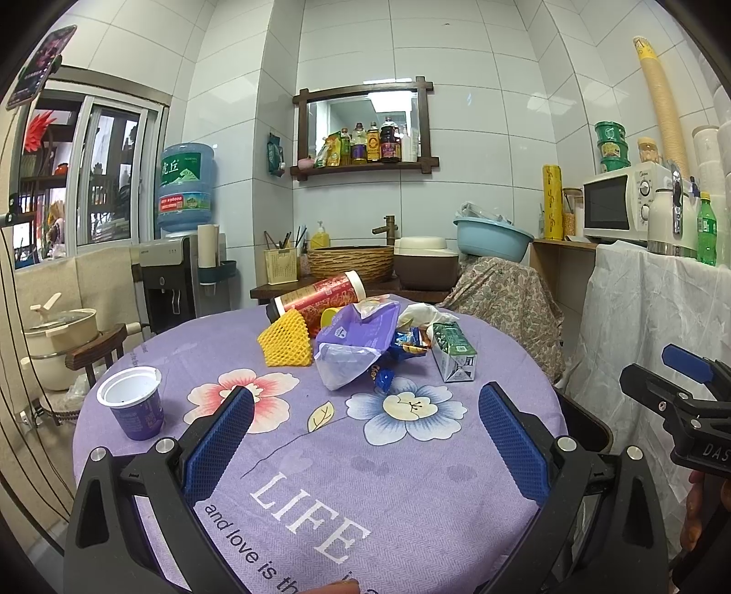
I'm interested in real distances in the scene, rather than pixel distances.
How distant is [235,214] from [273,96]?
0.664 m

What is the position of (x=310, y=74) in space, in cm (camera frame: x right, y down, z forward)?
(-33.5, -137.8, 121.7)

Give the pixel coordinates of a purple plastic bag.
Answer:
(352, 343)

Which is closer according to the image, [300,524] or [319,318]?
[300,524]

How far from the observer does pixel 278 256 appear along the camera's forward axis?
3.855ft

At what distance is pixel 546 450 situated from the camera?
0.205 ft

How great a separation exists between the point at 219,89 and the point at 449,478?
1.662 metres

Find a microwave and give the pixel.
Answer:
(617,206)

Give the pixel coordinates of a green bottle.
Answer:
(706, 228)

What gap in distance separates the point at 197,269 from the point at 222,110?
80.4 centimetres

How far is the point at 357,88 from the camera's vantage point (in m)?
1.176

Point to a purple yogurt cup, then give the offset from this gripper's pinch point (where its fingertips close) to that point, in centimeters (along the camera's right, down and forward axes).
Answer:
[135,403], offset (-23.4, 6.3, 6.8)

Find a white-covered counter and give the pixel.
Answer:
[657, 320]

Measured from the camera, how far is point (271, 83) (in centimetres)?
100.4

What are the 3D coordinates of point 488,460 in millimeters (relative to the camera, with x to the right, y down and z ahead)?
(114, 144, 216)

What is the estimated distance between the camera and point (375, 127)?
1.209 metres

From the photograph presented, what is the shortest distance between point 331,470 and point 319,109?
5.483ft

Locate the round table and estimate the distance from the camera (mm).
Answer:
(412,492), 191 mm

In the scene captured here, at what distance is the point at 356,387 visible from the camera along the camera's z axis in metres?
0.363

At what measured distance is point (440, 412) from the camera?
0.299 m

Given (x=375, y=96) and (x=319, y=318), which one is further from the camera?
(x=375, y=96)

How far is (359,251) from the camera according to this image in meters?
1.027

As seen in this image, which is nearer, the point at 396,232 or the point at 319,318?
the point at 319,318
